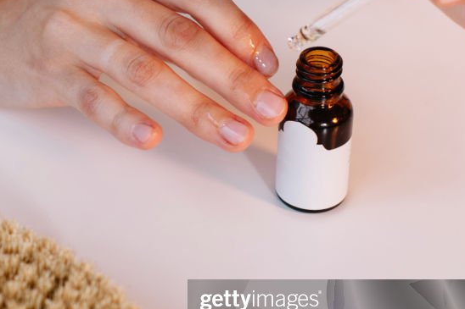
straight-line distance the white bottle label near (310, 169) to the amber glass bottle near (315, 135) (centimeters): 1.8
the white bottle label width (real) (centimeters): 3.3
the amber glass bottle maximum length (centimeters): 6.4
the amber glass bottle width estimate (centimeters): 2.7
